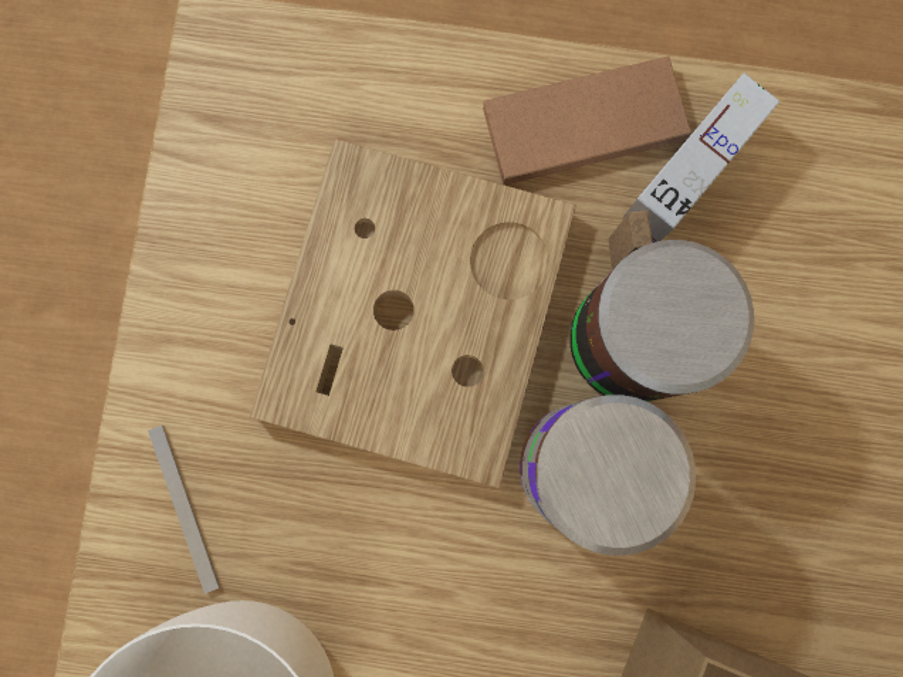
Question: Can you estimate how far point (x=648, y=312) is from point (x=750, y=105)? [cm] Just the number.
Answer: 16.2

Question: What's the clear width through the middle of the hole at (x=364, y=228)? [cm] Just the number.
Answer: 1.2

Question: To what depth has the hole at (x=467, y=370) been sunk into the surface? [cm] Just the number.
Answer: 1.4

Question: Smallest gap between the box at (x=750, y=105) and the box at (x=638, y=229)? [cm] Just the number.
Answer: 0.8

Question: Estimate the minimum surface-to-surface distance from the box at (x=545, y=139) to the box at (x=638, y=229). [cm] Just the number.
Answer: 4.7

